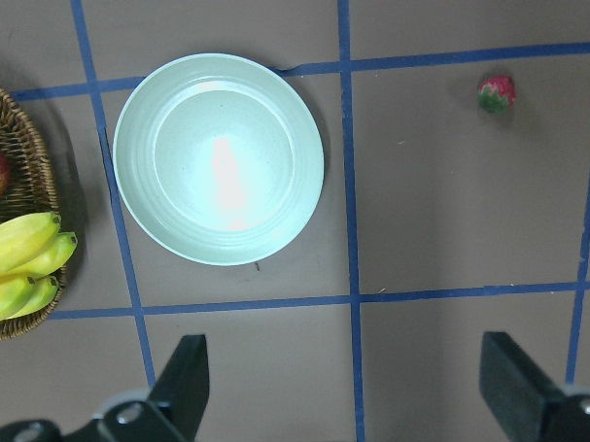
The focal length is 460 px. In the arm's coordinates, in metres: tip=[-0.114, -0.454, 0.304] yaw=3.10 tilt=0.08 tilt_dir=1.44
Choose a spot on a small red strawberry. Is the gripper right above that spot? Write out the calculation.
Small red strawberry: pixel (496, 91)
Spot straight below the gripper: (331, 184)
Error right in the picture ~ 0.143 m
Error up in the picture ~ 0.086 m
Picture right, in the arm's axes = (cos(yaw), sin(yaw)) = (cos(3.10), sin(3.10)) = (-0.999, 0.042)
Picture up, in the arm's axes = (-sin(yaw), cos(yaw)) = (-0.042, -0.999)
Move = error right * picture right + error up * picture up = 0.143 * (-0.999, 0.042) + 0.086 * (-0.042, -0.999) = (-0.146, -0.080) m
Goal = tip + move = (-0.114, -0.454) + (-0.146, -0.080) = (-0.260, -0.534) m
Length of the move = sqrt((-0.146)**2 + (-0.080)**2) = 0.166 m
Lined up (within 0.02 m)? 0.166 >= 0.02, so no
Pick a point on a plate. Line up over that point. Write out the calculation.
Plate: pixel (218, 148)
Spot straight below the gripper: (331, 184)
Error right in the picture ~ -0.109 m
Error up in the picture ~ 0.039 m
Picture right, in the arm's axes = (cos(yaw), sin(yaw)) = (cos(3.10), sin(3.10)) = (-0.999, 0.042)
Picture up, in the arm's axes = (-sin(yaw), cos(yaw)) = (-0.042, -0.999)
Move = error right * picture right + error up * picture up = -0.109 * (-0.999, 0.042) + 0.039 * (-0.042, -0.999) = (0.107, -0.044) m
Goal = tip + move = (-0.114, -0.454) + (0.107, -0.044) = (-0.007, -0.498) m
Length of the move = sqrt(0.107**2 + (-0.044)**2) = 0.116 m
Lined up to begin with (within 0.02 m)? 0.116 >= 0.02, so no
